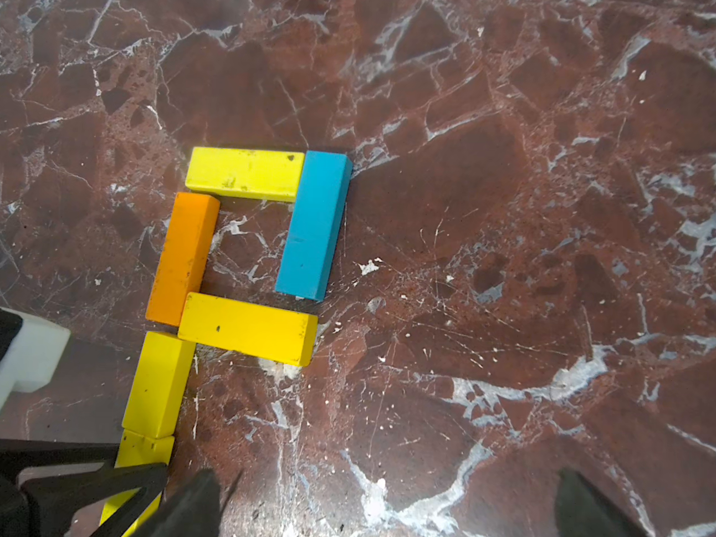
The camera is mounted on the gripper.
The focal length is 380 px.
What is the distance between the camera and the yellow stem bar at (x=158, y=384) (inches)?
9.7
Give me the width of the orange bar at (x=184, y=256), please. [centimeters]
3.2
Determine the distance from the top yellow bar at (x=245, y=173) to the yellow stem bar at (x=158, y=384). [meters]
0.143
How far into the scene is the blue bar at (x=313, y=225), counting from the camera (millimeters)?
241
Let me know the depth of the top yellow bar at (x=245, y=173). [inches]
10.3
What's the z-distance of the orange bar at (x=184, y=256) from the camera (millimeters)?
260
